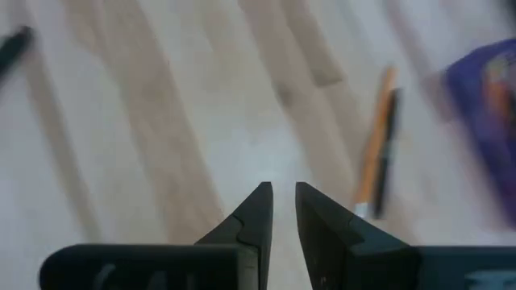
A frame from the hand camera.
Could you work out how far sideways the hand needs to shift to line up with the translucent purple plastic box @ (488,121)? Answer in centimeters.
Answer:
It comes to 23.6 cm to the right.
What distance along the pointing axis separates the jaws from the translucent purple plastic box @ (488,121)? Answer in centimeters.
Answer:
The translucent purple plastic box @ (488,121) is 17.7 cm ahead.
